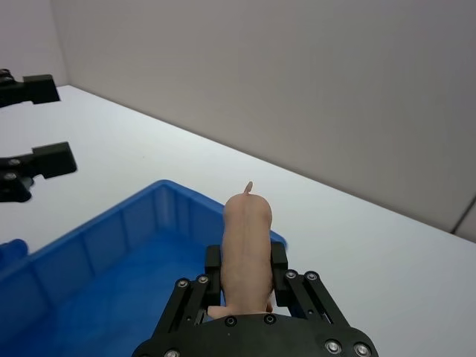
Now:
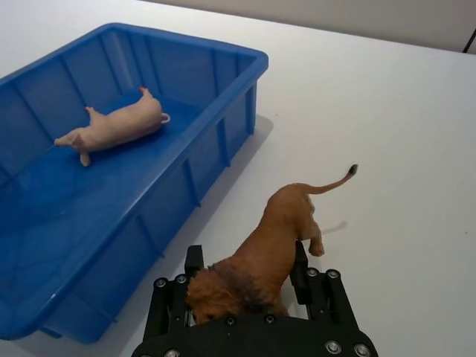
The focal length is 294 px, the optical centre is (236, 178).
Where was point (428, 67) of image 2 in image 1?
[420, 243]
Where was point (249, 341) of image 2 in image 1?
on the gripper
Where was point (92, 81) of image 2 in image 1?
[138, 225]
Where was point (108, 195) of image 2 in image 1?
[134, 343]
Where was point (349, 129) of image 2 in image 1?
[348, 303]
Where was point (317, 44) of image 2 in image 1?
[327, 202]
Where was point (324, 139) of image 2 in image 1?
hidden
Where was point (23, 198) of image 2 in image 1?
[60, 334]
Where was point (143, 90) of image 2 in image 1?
hidden
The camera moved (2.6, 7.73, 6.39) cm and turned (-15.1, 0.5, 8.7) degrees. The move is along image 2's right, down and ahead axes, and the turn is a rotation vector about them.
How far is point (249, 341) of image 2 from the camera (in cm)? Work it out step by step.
In image 1: it moves with the camera, so can't triangulate
Depth by eye ~ 10.2 cm
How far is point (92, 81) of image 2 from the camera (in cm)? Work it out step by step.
In image 1: (138, 225)
Lens distortion: small
With the camera's turn undone = (138, 225) rotated by (15.1, -0.5, -8.7) degrees = (139, 162)
Shift in y = 162 - 81 = 81 px
Pixels from centre = 162 - 178 = -16 px
Depth = (focal length * move down - pixels from centre * move ahead) / shift = (294 * 7.73 - (-16) * 6.39) / 81 = (2272.62 - (-102.24)) / 81 = 2374.86 / 81 = 29.3 cm
